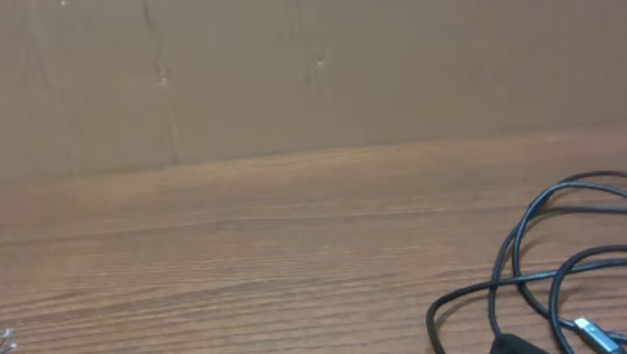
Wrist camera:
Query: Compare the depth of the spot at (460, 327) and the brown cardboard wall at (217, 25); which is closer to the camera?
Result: Closer: the spot at (460, 327)
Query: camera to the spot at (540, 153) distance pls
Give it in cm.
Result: Its depth is about 57.9 centimetres.
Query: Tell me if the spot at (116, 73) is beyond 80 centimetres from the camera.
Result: Nope.
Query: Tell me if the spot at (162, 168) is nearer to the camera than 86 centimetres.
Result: Yep.
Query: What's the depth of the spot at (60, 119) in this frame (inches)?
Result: Looks like 24.0 inches.
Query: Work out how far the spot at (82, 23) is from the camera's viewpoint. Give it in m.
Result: 0.563 metres or so.
